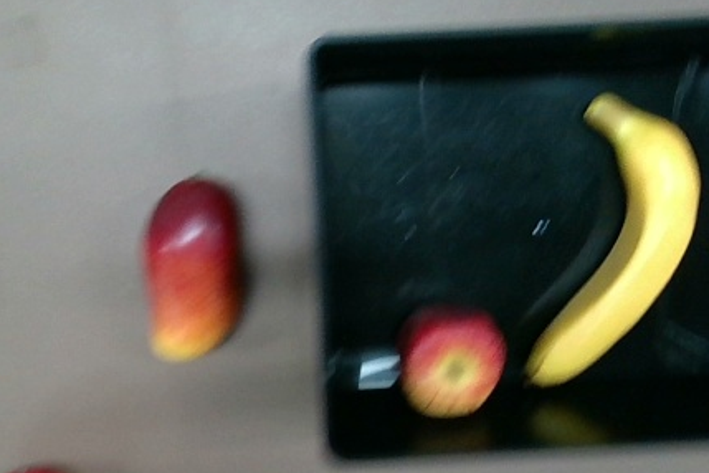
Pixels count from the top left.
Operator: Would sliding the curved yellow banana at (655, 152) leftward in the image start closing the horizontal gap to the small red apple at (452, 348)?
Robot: Yes.
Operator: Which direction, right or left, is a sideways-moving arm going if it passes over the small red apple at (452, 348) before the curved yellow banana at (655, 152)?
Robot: Right.
